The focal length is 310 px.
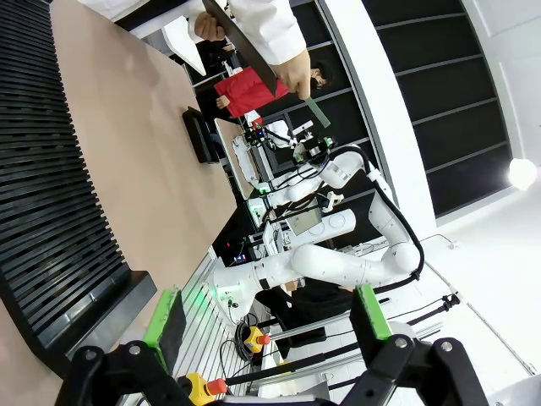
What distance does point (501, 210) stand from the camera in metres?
4.36

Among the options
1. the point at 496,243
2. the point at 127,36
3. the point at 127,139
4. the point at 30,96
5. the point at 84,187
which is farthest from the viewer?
the point at 496,243

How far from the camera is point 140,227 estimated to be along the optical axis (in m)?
0.45

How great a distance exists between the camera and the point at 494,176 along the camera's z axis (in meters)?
4.78

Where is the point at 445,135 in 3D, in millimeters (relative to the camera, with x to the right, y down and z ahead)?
(3087, -1261, 4679)

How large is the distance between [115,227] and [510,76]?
588.5cm

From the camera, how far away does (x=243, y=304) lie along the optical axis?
1057 mm

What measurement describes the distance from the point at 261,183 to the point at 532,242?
384.3cm

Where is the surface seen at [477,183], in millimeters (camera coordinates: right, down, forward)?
(3897, -460, 4847)

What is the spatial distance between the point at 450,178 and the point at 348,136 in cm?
206.8

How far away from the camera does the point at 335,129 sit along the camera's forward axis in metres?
4.94

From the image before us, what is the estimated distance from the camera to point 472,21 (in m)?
3.96

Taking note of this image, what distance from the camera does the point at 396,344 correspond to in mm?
106

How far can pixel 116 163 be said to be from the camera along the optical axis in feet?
1.43

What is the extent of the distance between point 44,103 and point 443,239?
537.0 cm

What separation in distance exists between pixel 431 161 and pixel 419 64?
1695 millimetres

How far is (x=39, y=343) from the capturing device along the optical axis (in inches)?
7.09

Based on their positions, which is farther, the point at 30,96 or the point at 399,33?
the point at 399,33

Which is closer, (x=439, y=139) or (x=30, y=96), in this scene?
(x=30, y=96)

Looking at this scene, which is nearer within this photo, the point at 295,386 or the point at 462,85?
the point at 295,386

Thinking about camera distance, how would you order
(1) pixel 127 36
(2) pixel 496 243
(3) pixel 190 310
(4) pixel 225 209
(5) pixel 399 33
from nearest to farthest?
(1) pixel 127 36, (3) pixel 190 310, (4) pixel 225 209, (2) pixel 496 243, (5) pixel 399 33

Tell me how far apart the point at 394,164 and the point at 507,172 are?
103.88 inches

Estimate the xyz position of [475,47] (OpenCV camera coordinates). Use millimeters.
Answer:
(3744, -2912, 4141)
